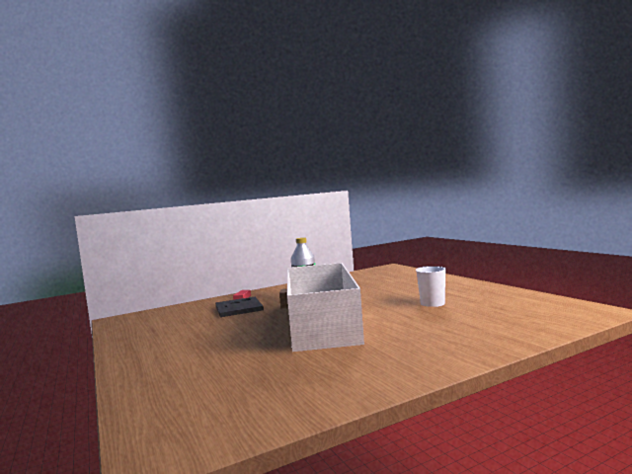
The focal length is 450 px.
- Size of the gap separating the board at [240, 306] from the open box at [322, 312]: 8 centimetres
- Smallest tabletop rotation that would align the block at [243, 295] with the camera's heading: 13°
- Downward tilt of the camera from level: 7°
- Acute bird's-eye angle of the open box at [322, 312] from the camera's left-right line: 87°
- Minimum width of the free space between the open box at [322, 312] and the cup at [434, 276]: 18 centimetres
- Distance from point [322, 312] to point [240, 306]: 40 centimetres
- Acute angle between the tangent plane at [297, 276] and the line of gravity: 0°
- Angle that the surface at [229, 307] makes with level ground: 2°
